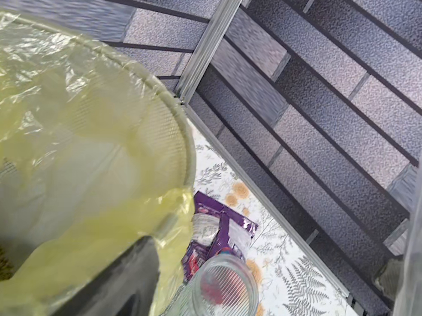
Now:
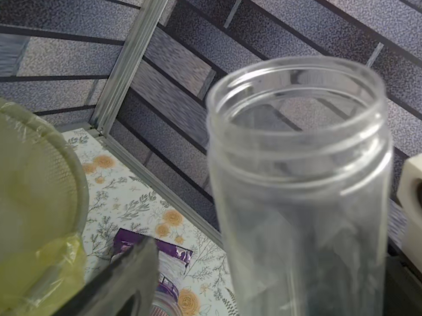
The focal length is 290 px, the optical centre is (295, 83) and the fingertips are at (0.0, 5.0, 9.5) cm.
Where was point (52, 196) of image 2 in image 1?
[163, 150]
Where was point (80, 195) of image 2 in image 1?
[189, 153]
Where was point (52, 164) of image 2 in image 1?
[164, 121]
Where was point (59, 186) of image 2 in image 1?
[169, 142]
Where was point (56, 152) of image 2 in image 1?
[167, 110]
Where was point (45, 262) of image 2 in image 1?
[165, 208]
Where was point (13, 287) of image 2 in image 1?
[143, 225]
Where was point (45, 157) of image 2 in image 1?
[157, 113]
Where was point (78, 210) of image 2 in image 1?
[188, 166]
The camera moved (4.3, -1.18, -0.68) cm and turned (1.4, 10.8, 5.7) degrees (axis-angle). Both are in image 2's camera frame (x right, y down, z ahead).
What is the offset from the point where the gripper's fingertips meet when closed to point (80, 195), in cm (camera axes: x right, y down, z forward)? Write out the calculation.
Match in image 1: (189, 153)
Lens distortion: small
With the camera's turn undone = (189, 153) rotated by (-1.4, -10.8, -5.7) degrees = (130, 182)
Shift in x = 130 - 80 = 50 px
Pixels from centre = 130 - 295 = -165 px
Depth = (focal length * move right - pixels from centre * move ahead) / shift = (290 * 4.3 - (-165) * (-0.68)) / 50 = (1247 - 112.2) / 50 = 1134.8 / 50 = 22.7 cm
Right of the camera ≈ -16.9 cm
Down from the camera ≈ 8.3 cm
From the fingertips = (right, down, depth) - fingertips = (-16.9, 8.3, 22.7) - (0.0, 5.0, 9.5) = (-16.9, 3.3, 13.2) cm
Between the fingers? no
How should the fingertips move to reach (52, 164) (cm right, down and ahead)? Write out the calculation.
Match in image 1: (164, 121)
Lens distortion: small
With the camera's turn undone = (164, 121) rotated by (-1.4, -10.8, -5.7) degrees = (96, 150)
Shift in x = 96 - 52 = 44 px
Pixels from centre = 96 - 295 = -199 px
Depth = (focal length * move right - pixels from centre * move ahead) / shift = (290 * 4.3 - (-199) * (-0.68)) / 44 = (1247 - 135.32) / 44 = 1111.68 / 44 = 25.3 cm
Right of the camera ≈ -21.3 cm
Down from the camera ≈ 6.6 cm
From the fingertips = (right, down, depth) - fingertips = (-21.3, 6.6, 25.3) - (0.0, 5.0, 9.5) = (-21.3, 1.6, 15.8) cm
Between the fingers? no
